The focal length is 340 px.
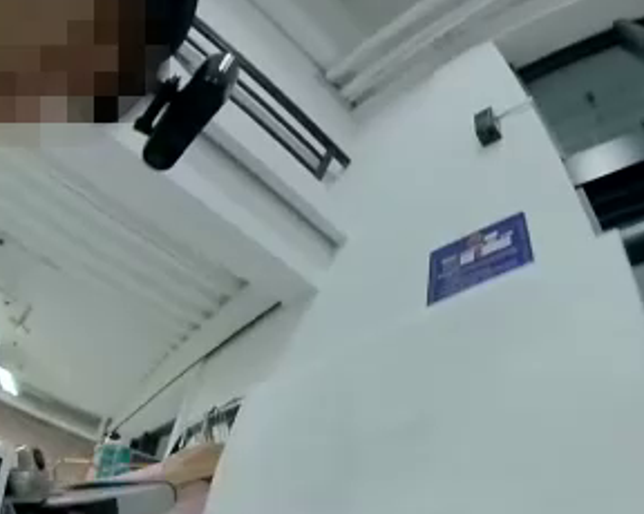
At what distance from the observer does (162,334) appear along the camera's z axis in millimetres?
2700

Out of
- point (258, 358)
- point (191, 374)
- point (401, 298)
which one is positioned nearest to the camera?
point (401, 298)

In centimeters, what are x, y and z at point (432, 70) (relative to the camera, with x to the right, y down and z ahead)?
(86.6, -167.8, 290.7)

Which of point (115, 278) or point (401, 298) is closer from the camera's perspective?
point (401, 298)

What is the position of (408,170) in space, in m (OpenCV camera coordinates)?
(0.388, -0.418, 1.631)

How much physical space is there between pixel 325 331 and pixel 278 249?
1.426ft

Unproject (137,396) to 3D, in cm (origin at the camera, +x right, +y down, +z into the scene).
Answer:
(-227.1, 148.8, 373.4)

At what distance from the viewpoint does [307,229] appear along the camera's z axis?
1.645m

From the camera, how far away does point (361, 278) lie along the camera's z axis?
127.1 centimetres

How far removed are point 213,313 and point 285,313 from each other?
2.877 ft

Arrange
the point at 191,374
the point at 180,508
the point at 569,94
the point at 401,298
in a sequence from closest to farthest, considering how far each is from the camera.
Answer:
1. the point at 180,508
2. the point at 401,298
3. the point at 569,94
4. the point at 191,374

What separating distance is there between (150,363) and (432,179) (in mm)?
3060

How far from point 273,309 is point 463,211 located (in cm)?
113.4

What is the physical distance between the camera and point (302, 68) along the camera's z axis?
3083 millimetres

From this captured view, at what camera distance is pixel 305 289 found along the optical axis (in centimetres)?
154.5

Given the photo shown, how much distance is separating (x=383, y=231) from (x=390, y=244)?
137mm

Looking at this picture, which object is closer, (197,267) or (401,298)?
(401,298)

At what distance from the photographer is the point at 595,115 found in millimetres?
1641

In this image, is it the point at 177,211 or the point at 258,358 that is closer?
the point at 177,211

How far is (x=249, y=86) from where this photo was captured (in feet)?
7.388

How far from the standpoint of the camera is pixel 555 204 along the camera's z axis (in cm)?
75.8

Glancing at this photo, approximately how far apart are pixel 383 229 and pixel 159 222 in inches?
35.97

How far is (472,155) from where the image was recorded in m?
1.259
